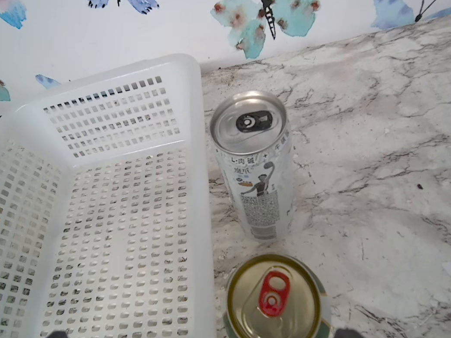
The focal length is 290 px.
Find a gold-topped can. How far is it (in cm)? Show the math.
Pixel: (278, 311)
Endpoints: (226, 305), (328, 320)
Size in the image = √((328 − 226)² + (320 − 305)²) = 103 px
Physical size ≈ 5.7 cm
Depth = focal length × physical size / size in the image = 290 × 5.7 / 103 = 16.0 cm
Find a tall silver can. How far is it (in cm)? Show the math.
Pixel: (249, 121)
Endpoints: (223, 175), (291, 158)
Size in the image = √((291 − 223)² + (175 − 158)²) = 70 px
Physical size ≈ 4.9 cm
Depth = focal length × physical size / size in the image = 290 × 4.9 / 70 = 20.3 cm
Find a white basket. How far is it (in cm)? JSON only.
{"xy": [76, 246], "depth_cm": 36.2}
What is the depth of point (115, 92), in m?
0.35
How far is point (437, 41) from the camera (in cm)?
37.3
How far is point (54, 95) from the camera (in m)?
0.36
